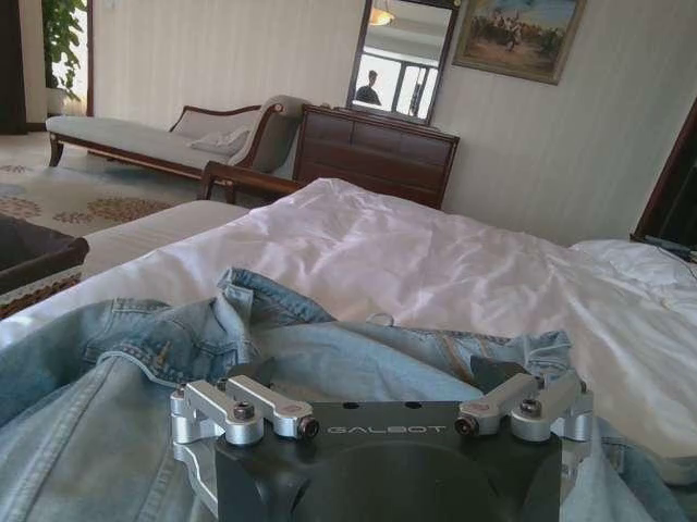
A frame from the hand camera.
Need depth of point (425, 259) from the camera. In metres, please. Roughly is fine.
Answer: 1.0 m
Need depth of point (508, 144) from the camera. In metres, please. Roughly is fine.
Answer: 3.4 m
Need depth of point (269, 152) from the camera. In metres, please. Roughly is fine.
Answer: 3.2 m
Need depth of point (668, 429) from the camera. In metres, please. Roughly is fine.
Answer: 0.6 m
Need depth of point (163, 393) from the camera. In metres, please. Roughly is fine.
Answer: 0.4 m
